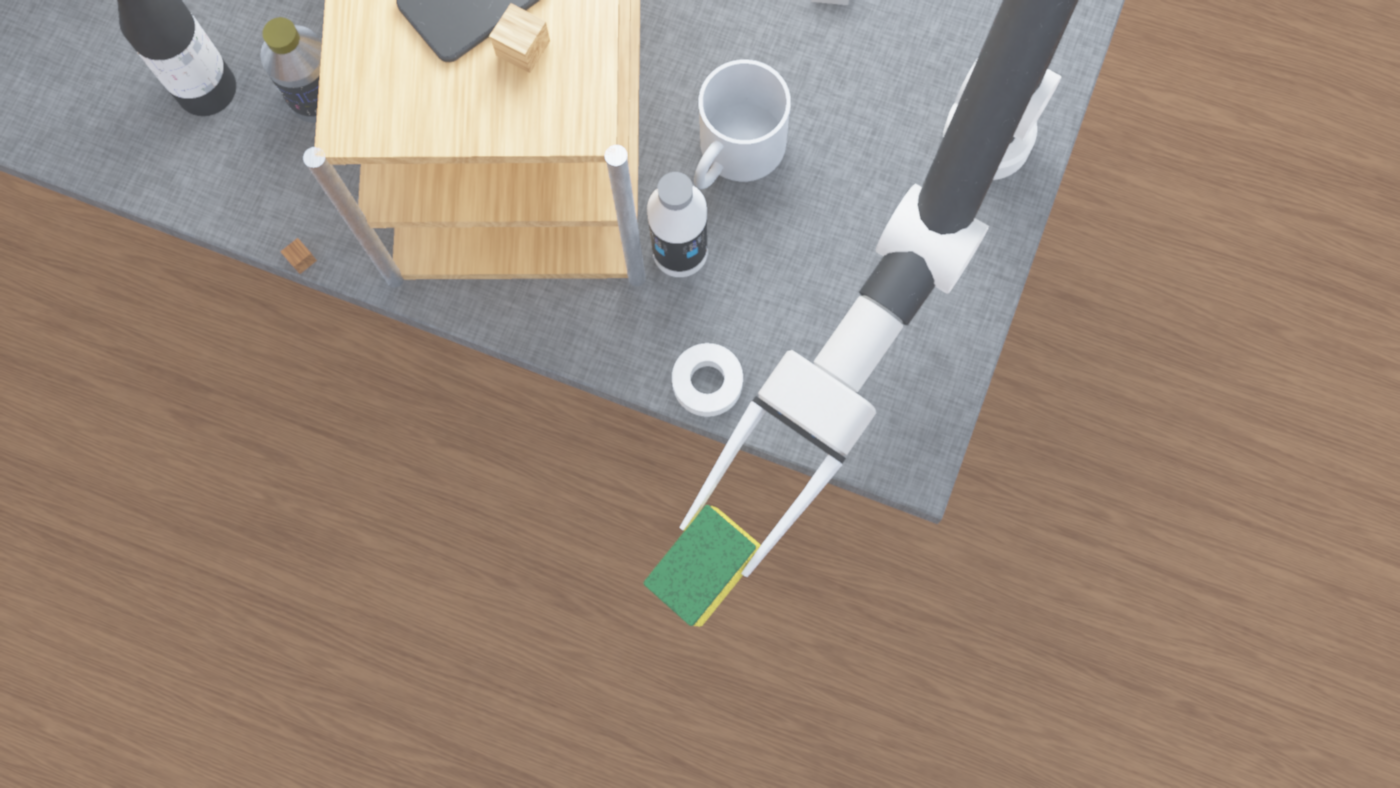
Point x=513, y=478 — depth? (in meters) No need to be exact.
2.1 meters
What's the depth to the cube seen at x=520, y=38? (in meters) No need to be exact.
1.1 meters
please estimate depth for the bottle seen at x=293, y=65
(in meters) No need to be exact.
1.3 meters
What is the distance between the camera and the mug seen at x=742, y=115? (in meters) No need to be exact.
1.4 meters
Work out how far the block seen at x=298, y=256 is from the camera's viewpoint. (in meters) No need to be exact.
1.4 meters
distance camera point x=117, y=218
(in meters) No need to be exact.
2.2 meters
